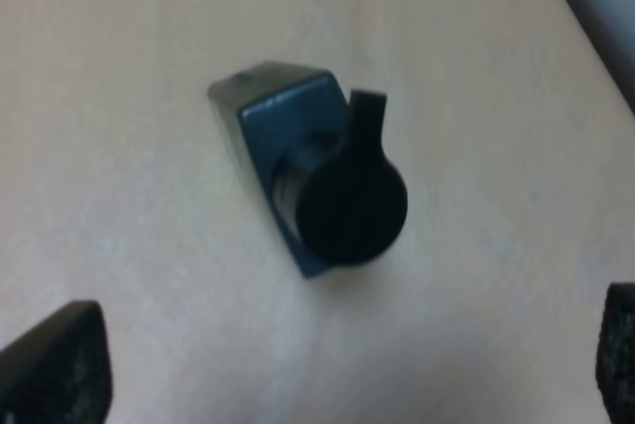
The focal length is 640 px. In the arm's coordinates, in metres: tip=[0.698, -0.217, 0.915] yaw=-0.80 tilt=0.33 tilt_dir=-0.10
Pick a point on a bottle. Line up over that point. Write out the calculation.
Bottle: at (284, 116)
Going straight down, the gripper lands at: (305, 255)
Gap right in the image: about 0.001 m
Gap up in the image: about 0.034 m
Image right, in the arm's axes = (cos(yaw), sin(yaw)) = (cos(-0.80), sin(-0.80)) = (0.697, -0.717)
Image up, in the arm's axes = (-sin(yaw), cos(yaw)) = (0.717, 0.697)
Move = gap right * image right + gap up * image up = 0.001 * (0.697, -0.717) + 0.034 * (0.717, 0.697) = (0.025, 0.023) m
New position = tip + move = (0.698, -0.217) + (0.025, 0.023) = (0.723, -0.194) m
Length of the move = sqrt(0.025^2 + 0.023^2) = 0.034 m
Lined up to begin with (within 0.02 m)? 0.034 >= 0.02, so no
